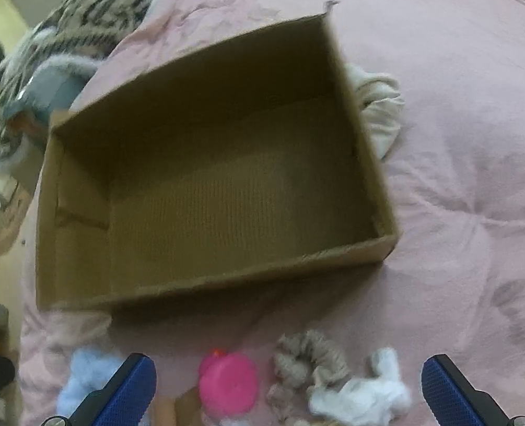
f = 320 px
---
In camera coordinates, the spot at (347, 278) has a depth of 23.7 centimetres.
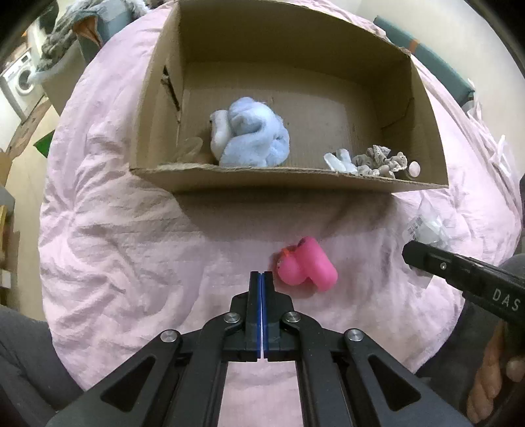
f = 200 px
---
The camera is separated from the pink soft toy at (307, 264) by 14.8 centimetres.
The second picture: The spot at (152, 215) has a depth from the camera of 16.1 centimetres.
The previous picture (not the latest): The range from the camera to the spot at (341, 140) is 28.7 centimetres.
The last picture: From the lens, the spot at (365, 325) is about 15.7 centimetres away.
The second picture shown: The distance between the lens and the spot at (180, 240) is 15.9 centimetres.
